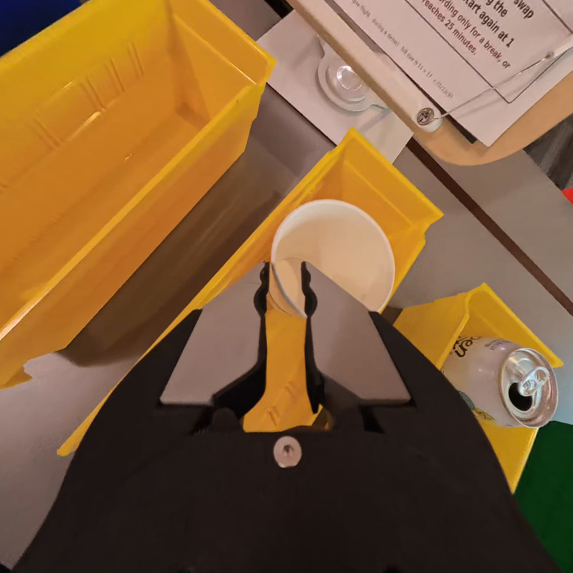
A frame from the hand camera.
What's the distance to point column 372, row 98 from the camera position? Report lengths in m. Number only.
0.323
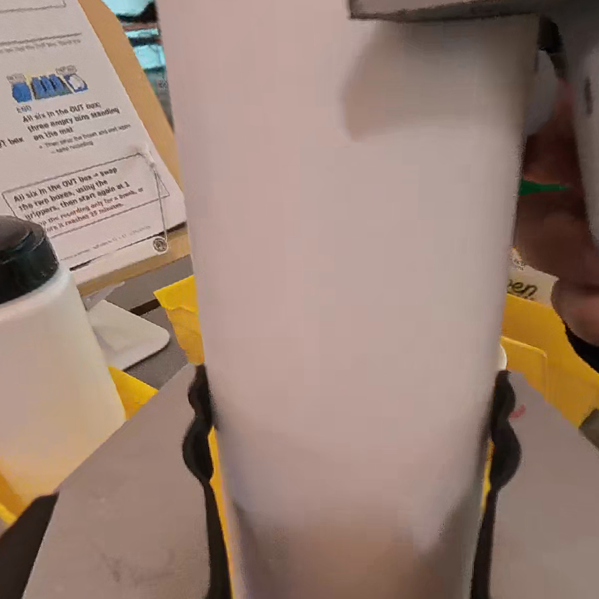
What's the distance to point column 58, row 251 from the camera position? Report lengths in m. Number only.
0.458
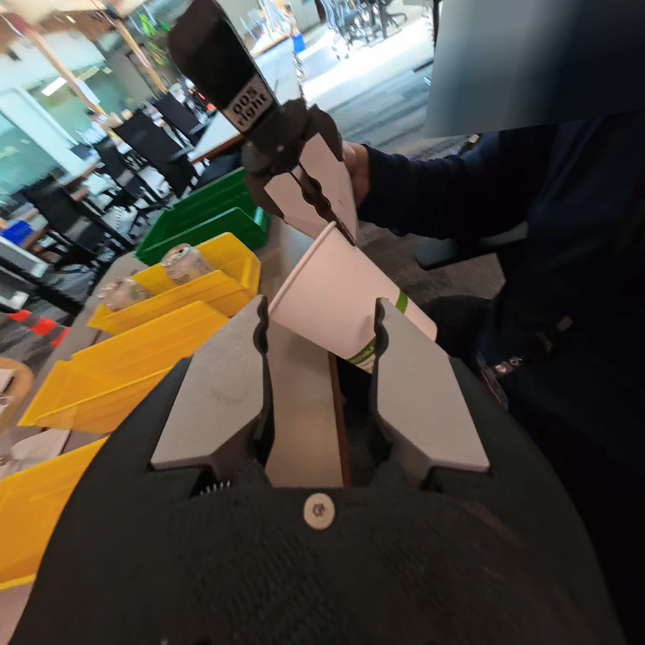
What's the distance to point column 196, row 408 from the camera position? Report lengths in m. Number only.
0.074
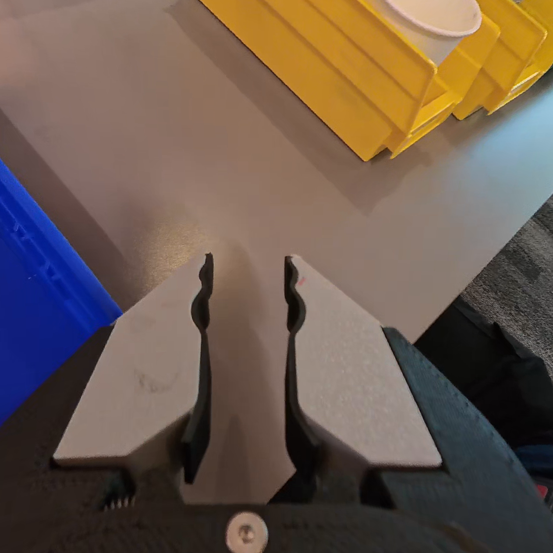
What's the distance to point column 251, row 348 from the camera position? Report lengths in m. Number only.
0.238
